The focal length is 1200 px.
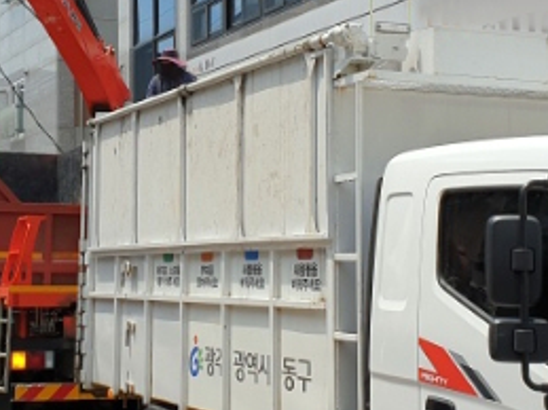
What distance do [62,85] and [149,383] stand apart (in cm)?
1830

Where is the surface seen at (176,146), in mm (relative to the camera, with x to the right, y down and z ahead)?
(-639, -382, 7892)

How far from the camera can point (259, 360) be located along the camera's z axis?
6.68 metres

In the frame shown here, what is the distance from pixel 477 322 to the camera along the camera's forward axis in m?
4.91

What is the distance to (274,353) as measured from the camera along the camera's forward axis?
255 inches

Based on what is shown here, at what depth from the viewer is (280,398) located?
643cm

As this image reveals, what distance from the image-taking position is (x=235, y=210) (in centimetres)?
699

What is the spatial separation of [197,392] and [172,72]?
3.01 metres

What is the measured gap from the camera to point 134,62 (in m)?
20.9

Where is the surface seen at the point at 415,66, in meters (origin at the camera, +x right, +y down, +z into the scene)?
(0.70, -0.69, 6.21)

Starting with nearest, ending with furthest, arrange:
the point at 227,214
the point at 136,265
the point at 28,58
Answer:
the point at 227,214 → the point at 136,265 → the point at 28,58

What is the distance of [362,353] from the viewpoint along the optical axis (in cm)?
578

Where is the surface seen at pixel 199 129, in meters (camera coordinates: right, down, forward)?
(-0.47, -0.47, 7.55)

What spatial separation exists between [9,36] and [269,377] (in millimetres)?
23924

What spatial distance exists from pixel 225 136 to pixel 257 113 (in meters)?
0.46

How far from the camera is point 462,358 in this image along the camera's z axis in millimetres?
4980

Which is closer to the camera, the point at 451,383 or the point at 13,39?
the point at 451,383

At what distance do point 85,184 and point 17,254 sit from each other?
1.74 meters

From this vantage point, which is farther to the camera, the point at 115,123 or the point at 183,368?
the point at 115,123

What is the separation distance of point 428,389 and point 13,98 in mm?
24306

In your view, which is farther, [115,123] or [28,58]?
[28,58]

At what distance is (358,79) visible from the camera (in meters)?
5.92

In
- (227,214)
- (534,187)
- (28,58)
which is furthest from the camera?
(28,58)
